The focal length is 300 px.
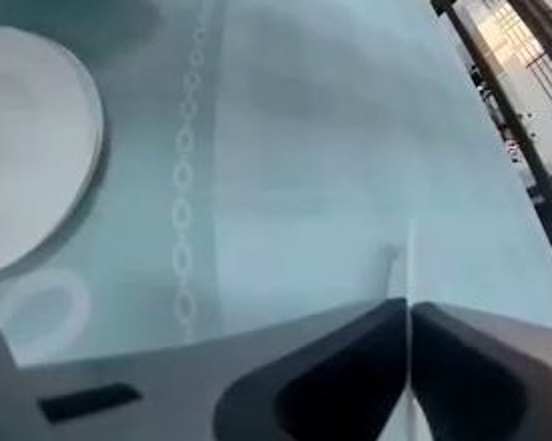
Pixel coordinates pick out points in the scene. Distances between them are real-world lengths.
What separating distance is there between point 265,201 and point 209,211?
0.041 m

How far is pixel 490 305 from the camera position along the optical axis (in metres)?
0.275

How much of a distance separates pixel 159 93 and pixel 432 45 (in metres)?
0.526

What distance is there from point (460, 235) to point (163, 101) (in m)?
0.314

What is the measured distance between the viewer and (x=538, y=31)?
415 mm

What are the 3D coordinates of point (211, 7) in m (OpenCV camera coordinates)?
(-0.080, -0.204, 0.274)

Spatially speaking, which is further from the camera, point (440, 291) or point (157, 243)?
point (440, 291)

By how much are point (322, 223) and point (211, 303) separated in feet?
0.325

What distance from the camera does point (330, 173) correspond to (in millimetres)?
261

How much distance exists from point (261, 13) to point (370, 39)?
0.174 metres

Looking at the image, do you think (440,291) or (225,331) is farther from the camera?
(440,291)

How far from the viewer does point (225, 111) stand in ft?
0.799

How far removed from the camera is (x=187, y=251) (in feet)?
0.655

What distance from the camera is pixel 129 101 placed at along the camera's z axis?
0.214m

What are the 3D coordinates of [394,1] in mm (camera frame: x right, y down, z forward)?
(209, -449, 487)

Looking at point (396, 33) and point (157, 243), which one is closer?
point (157, 243)

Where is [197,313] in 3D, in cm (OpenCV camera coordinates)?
(-4.6, 5.3, 18.9)

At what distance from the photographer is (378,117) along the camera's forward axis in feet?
1.040

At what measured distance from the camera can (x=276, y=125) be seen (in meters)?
0.257

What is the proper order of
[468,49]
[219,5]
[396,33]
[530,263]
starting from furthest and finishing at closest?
1. [468,49]
2. [396,33]
3. [530,263]
4. [219,5]

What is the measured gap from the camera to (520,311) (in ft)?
0.954

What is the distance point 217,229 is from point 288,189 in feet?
0.205

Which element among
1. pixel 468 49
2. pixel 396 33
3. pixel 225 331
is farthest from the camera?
pixel 468 49
